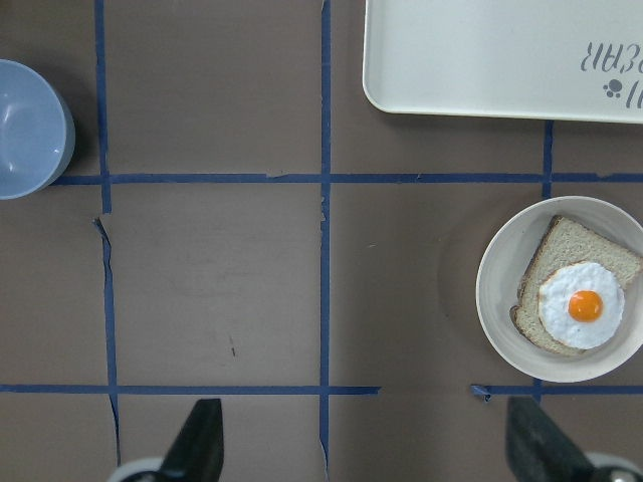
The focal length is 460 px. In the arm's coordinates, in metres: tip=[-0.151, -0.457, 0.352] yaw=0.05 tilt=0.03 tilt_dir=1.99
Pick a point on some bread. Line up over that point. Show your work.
Bread: pixel (568, 243)
Spot straight below the gripper: (338, 268)
Offset right in the picture ≈ 0.243 m
Offset up in the picture ≈ 0.027 m
Picture right, in the arm's axes = (cos(yaw), sin(yaw)) = (cos(0.05), sin(0.05)) = (0.999, 0.050)
Picture up, in the arm's axes = (-sin(yaw), cos(yaw)) = (-0.050, 0.999)
Move = offset right × picture right + offset up × picture up = 0.243 × (0.999, 0.050) + 0.027 × (-0.050, 0.999) = (0.241, 0.039) m
Target = tip + move = (-0.151, -0.457) + (0.241, 0.039) = (0.090, -0.418) m
Distance to move = √(0.241² + 0.039²) = 0.244 m
Lined up to begin with (within 0.02 m)? 0.244 ≥ 0.02, so no
